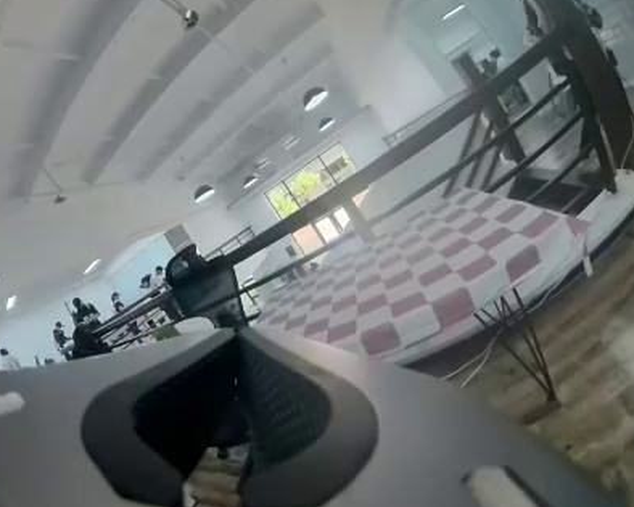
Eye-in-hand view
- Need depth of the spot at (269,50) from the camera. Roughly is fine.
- The camera is separated from the spot at (269,50) by 3.6 m.
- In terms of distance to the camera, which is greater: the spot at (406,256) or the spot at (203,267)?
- Comparing the spot at (203,267) and the spot at (406,256), the more distant object is the spot at (203,267).
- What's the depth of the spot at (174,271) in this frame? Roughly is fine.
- The estimated depth of the spot at (174,271) from the camera is 1.2 m.
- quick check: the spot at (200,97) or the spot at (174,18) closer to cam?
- Of the spot at (200,97) and the spot at (174,18), the one in front from the camera's view is the spot at (174,18).
